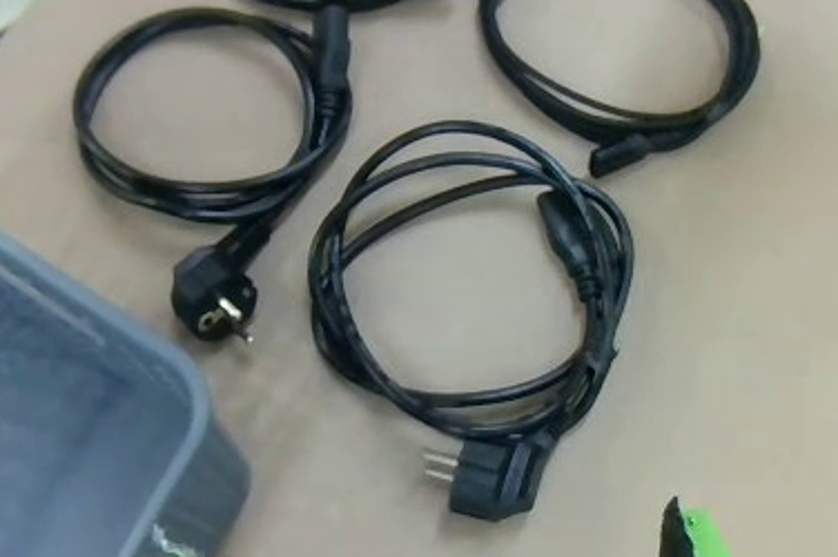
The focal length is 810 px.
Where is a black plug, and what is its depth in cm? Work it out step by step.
Position in the image: (493, 475)
Edges: (490, 442), (497, 520)
Apparent span = √((497 − 490)² + (520 − 442)²) = 78 px
Real span ≈ 3.4 cm
Depth = focal length × real span ÷ apparent span = 810 × 3.4 ÷ 78 = 35.3 cm
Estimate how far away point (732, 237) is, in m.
0.41
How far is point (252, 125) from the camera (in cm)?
42.1
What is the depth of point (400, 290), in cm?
39.6
